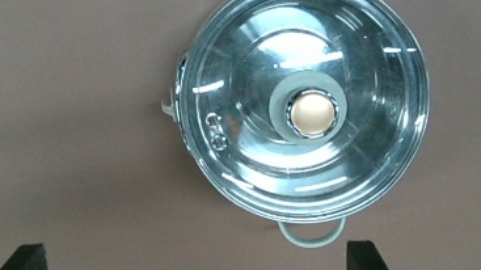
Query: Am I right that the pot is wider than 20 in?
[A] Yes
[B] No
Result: B
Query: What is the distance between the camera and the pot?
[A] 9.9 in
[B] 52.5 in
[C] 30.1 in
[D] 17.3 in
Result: D
